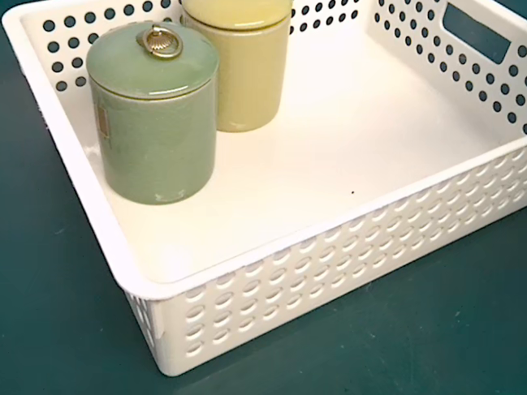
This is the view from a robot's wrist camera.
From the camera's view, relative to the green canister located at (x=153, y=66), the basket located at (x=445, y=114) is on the right.
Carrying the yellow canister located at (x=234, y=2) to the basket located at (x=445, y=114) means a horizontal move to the right in the frame.
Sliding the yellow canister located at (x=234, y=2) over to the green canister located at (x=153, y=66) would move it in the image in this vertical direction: down.
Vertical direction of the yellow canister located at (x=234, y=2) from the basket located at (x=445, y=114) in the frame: up
